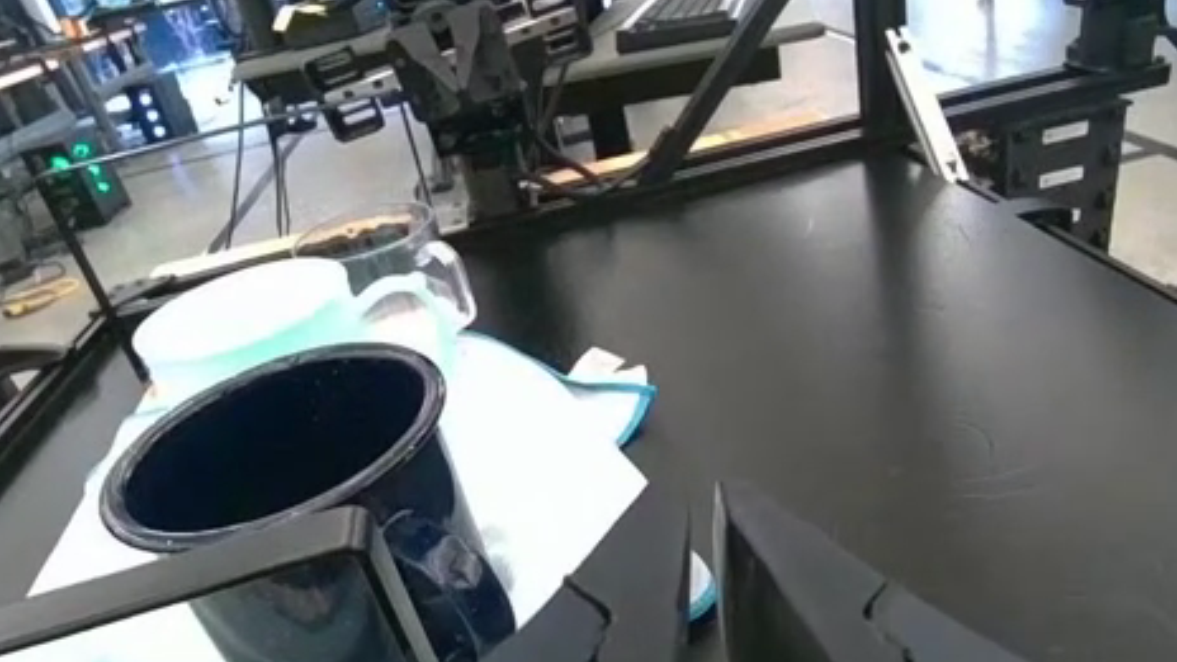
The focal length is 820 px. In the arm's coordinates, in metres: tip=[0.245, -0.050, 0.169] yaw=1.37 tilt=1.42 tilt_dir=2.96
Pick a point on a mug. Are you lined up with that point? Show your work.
Mug: at (305, 437)
Where the gripper would land if lowered straight down: below the image
Error right in the image: about -0.137 m
Error up in the image: about 0.159 m
Image right, in the arm's axes = (cos(yaw), sin(yaw)) = (cos(1.37), sin(1.37)) = (0.199, 0.980)
Image up, in the arm's axes = (-sin(yaw), cos(yaw)) = (-0.980, 0.199)
Move = error right * image right + error up * image up = -0.137 * (0.199, 0.980) + 0.159 * (-0.980, 0.199) = (-0.183, -0.103) m
Target = tip + move = (0.245, -0.050) + (-0.183, -0.103) = (0.062, -0.153) m
Length of the move = sqrt((-0.183)^2 + (-0.103)^2) = 0.210 m
Lined up (within 0.02 m)? 0.210 >= 0.02, so no
